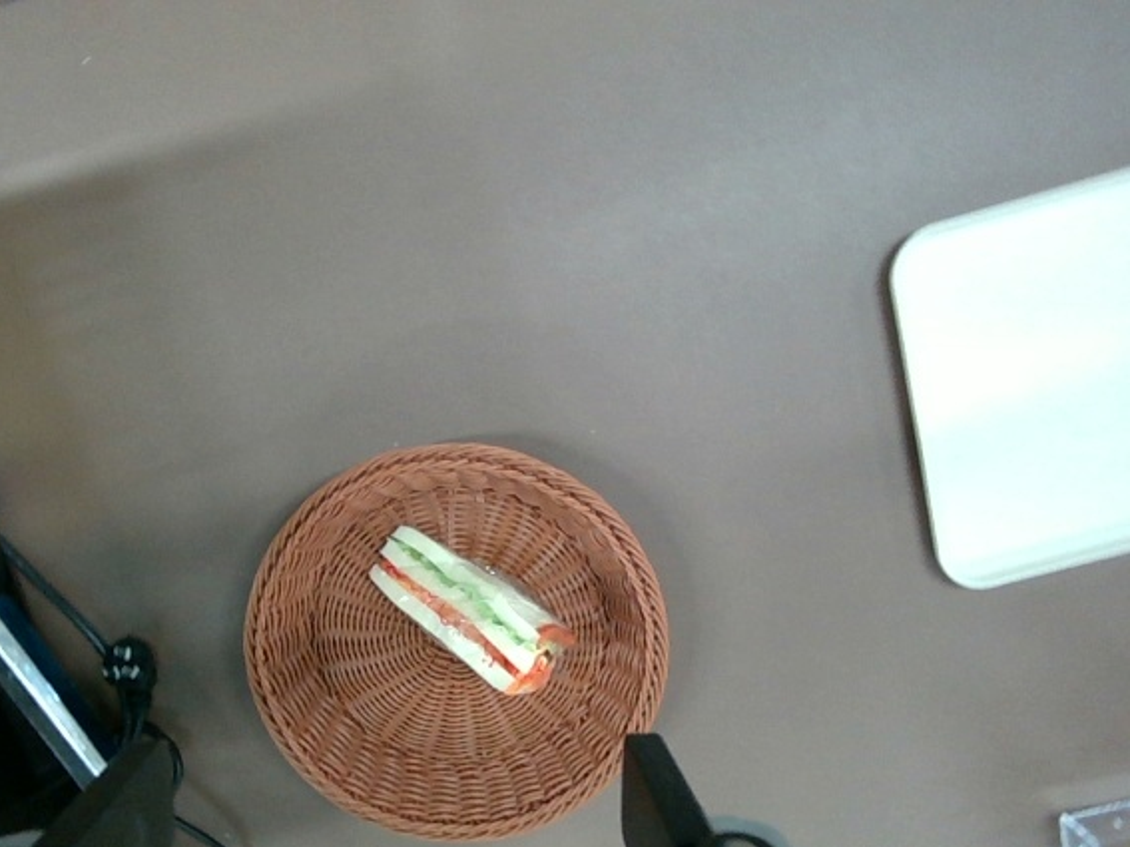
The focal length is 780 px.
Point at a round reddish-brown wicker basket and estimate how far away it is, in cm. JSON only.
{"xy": [343, 740], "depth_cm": 57.3}
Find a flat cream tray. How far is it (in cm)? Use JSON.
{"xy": [1031, 381], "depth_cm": 54.4}
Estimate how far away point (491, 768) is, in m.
0.588
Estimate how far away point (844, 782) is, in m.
0.609
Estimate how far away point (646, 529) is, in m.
0.570
